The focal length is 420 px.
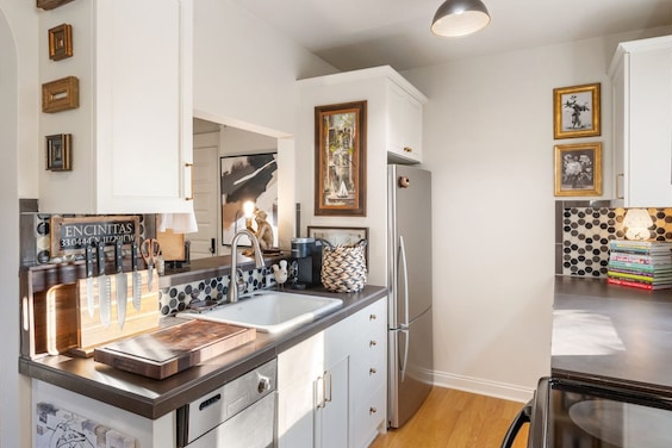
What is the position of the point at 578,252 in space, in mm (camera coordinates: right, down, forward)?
(1646, 188, 2858)

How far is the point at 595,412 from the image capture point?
1152 millimetres

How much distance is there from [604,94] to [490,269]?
1.38 meters

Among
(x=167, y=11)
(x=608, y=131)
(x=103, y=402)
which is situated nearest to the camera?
(x=103, y=402)

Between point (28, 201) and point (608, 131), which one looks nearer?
point (28, 201)

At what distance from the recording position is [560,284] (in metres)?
2.65

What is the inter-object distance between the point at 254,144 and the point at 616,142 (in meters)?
2.95

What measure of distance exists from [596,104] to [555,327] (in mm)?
1745

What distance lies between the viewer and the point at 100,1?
4.25 feet

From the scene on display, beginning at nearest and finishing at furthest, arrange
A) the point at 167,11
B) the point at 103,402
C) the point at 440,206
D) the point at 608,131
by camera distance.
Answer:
1. the point at 103,402
2. the point at 167,11
3. the point at 608,131
4. the point at 440,206

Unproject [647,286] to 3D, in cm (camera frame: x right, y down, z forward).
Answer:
(183, 36, 248)

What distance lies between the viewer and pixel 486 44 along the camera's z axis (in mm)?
2833

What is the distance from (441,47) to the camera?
113 inches

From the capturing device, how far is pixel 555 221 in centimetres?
288

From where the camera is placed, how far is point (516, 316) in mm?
3022

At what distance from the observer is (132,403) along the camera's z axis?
114cm

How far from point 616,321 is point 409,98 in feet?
6.14

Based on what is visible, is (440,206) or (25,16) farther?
(440,206)

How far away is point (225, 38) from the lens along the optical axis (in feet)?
7.28

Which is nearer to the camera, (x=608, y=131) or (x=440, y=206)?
(x=608, y=131)

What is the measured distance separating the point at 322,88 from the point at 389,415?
2.14 metres

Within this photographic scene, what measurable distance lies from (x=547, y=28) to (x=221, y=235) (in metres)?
3.31

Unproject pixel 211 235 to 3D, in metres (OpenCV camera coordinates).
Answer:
(-1.30, 0.12, 4.36)
